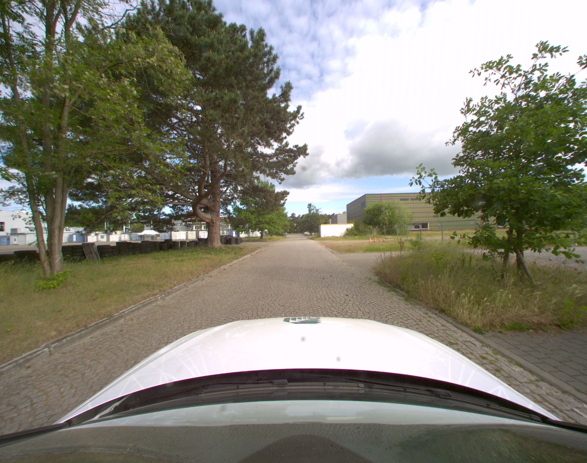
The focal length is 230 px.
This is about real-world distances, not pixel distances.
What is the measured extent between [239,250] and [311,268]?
371 inches

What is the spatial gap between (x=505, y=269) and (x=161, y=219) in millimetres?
23025

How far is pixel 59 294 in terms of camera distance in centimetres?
521

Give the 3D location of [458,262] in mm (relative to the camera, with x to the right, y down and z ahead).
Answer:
(5559, 1043, 7449)

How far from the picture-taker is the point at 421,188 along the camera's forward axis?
573 centimetres

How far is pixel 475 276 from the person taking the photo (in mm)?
5277

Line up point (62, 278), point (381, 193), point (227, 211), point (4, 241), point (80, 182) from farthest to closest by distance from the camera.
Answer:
1. point (4, 241)
2. point (381, 193)
3. point (227, 211)
4. point (80, 182)
5. point (62, 278)

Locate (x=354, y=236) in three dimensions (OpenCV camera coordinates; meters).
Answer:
(10.96, 0.90, 39.85)

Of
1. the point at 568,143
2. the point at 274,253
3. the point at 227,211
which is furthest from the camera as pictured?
the point at 227,211

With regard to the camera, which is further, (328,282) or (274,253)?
(274,253)

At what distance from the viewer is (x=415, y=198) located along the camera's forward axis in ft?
20.0

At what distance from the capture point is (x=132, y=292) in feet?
18.0

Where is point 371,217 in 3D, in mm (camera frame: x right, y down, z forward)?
(14665, -2538, 41809)

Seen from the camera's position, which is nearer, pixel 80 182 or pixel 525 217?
pixel 525 217

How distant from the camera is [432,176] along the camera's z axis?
5.66 m

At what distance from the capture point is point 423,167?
567cm

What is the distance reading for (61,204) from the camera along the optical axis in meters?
6.28

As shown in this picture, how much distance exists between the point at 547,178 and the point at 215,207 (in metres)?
17.2

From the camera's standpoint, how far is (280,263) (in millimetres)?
10776

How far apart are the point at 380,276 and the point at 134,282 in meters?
7.15

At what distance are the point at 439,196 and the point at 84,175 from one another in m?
11.5

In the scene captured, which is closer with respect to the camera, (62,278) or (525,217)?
(525,217)

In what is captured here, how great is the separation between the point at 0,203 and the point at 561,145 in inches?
527
